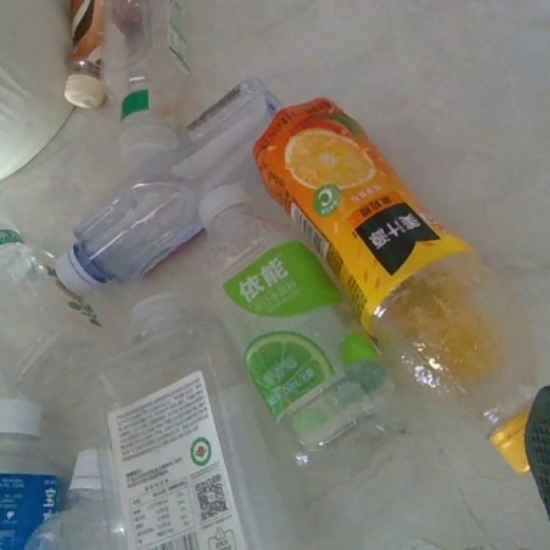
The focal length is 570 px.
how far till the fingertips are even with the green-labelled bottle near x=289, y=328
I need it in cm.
14.4 centimetres
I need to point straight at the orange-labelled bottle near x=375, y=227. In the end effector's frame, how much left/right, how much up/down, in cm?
Right by 6.1 centimetres / down by 5.1 centimetres
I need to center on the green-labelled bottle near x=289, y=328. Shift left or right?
Right
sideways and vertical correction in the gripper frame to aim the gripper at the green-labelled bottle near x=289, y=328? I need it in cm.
Right by 2.1 centimetres / down by 9.5 centimetres
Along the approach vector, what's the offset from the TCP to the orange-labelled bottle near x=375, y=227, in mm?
162 millimetres
